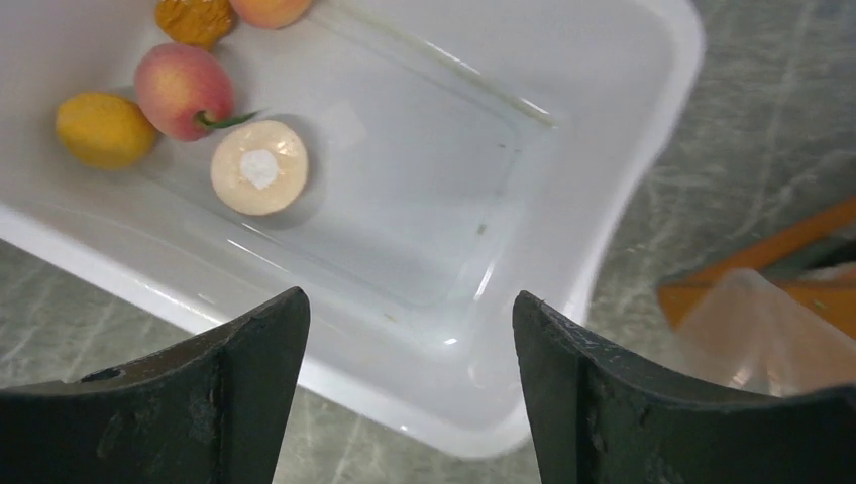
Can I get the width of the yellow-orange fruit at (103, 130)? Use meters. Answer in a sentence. The true width of the yellow-orange fruit at (103, 130) is 0.059 meters.
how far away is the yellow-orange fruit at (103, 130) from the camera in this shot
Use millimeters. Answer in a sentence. Measured from the camera, the yellow-orange fruit at (103, 130) is 327 millimeters away.
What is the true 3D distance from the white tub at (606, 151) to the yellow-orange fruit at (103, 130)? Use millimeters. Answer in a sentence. Measured point to point, the white tub at (606, 151) and the yellow-orange fruit at (103, 130) are 371 millimeters apart.
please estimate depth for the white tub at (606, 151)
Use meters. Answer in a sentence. Measured from the camera, the white tub at (606, 151) is 0.300 meters away.
